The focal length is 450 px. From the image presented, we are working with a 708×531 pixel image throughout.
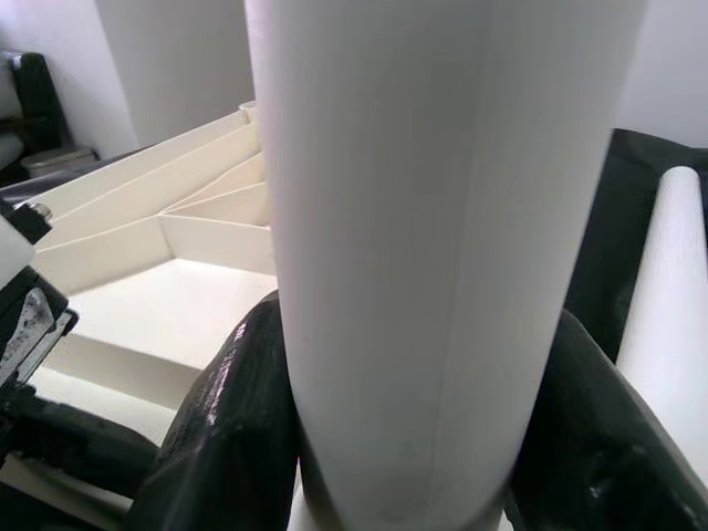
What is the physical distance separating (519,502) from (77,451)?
17.1 centimetres

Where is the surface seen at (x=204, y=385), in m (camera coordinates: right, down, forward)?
(-0.021, 0.018, 0.062)

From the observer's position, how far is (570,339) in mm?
64

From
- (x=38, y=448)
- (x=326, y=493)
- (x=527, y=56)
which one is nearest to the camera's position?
(x=527, y=56)

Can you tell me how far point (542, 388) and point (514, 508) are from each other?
21mm

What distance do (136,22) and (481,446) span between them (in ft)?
3.137

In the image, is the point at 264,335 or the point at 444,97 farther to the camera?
the point at 264,335

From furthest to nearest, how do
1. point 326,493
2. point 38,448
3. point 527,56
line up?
point 38,448 → point 326,493 → point 527,56

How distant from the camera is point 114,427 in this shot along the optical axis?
0.179 meters

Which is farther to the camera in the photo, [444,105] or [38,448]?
[38,448]

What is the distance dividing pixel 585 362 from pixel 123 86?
985 mm

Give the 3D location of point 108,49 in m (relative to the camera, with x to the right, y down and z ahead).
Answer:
(-0.456, -0.392, 0.832)

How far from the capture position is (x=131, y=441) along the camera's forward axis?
6.96 inches

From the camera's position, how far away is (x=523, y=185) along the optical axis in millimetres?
48

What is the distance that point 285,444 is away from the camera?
0.197 feet

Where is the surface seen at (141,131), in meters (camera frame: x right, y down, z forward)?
(-0.419, -0.253, 0.881)

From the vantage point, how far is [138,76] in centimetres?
83.6

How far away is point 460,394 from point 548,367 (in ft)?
0.055

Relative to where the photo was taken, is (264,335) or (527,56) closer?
(527,56)

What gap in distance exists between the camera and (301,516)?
71 mm

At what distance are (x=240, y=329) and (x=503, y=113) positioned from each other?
50 mm

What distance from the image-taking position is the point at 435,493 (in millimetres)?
59

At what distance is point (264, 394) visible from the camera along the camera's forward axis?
0.058m
